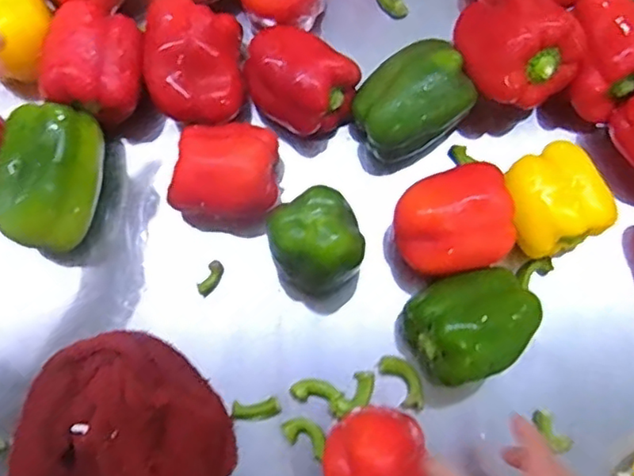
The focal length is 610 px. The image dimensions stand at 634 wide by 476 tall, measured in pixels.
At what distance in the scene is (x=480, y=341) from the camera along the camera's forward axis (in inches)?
16.93

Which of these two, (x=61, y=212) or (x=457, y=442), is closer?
(x=61, y=212)

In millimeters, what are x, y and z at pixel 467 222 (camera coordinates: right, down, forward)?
(110, -11, 447)

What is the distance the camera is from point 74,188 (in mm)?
475

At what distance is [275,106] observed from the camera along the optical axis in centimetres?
49.8

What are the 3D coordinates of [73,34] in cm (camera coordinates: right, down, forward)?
(-19.2, -16.0, 47.9)

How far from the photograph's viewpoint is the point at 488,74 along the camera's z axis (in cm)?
47.4

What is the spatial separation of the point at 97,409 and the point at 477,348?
27.7 centimetres

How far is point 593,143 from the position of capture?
555 mm

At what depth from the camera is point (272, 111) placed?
50.3 centimetres

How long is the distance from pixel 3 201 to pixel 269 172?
7.99 inches

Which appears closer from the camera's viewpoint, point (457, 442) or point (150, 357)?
point (150, 357)

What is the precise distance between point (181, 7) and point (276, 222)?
195 millimetres

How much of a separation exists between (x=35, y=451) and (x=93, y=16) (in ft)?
1.10

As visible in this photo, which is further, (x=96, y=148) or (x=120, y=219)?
(x=120, y=219)

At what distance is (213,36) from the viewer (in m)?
0.49

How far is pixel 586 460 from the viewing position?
1.598ft

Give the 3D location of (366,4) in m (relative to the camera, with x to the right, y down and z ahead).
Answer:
(0.050, -0.233, 0.609)

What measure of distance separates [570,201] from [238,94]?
0.899ft

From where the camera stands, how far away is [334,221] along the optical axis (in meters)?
0.43

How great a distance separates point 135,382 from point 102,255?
12.3cm
